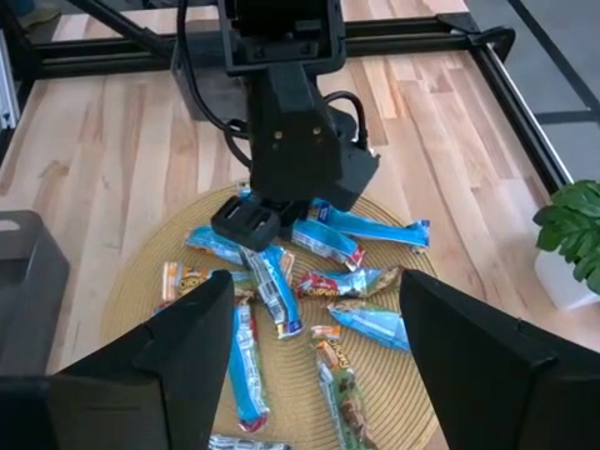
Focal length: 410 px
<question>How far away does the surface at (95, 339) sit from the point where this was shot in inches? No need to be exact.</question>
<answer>16</answer>
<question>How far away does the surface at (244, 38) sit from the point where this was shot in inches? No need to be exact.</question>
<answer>11</answer>
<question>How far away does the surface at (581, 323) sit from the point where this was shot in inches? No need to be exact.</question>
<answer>17</answer>
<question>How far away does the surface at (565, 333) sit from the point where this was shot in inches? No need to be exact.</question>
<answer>17</answer>
